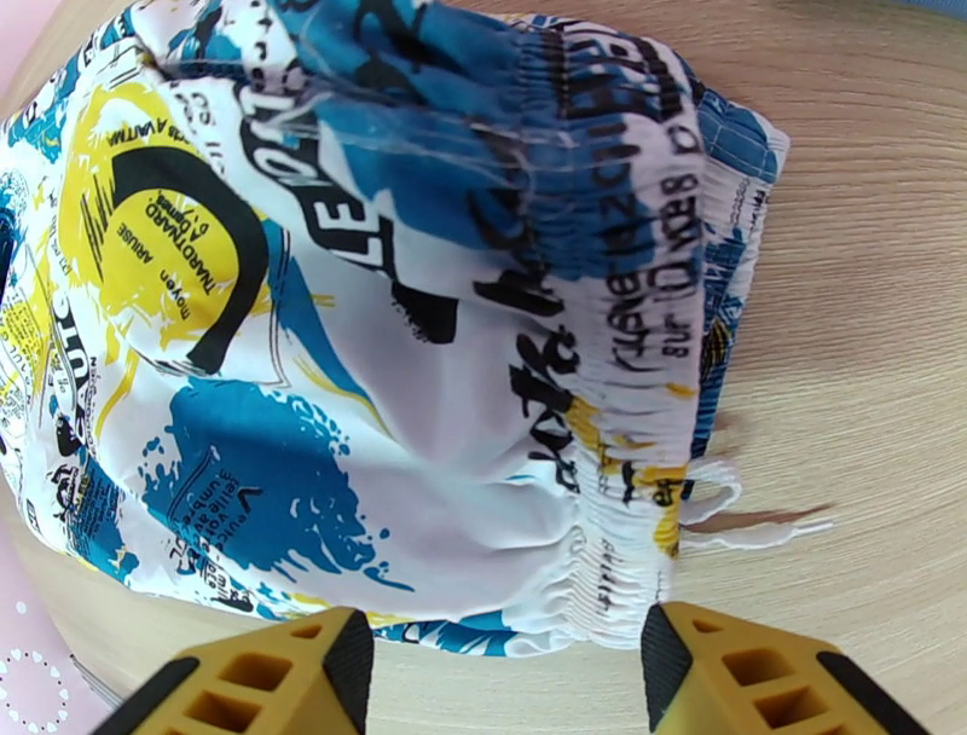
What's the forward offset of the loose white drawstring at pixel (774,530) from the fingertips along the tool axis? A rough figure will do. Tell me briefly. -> Close to 4 cm.
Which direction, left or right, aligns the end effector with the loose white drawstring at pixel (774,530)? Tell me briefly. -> Right, that's it.
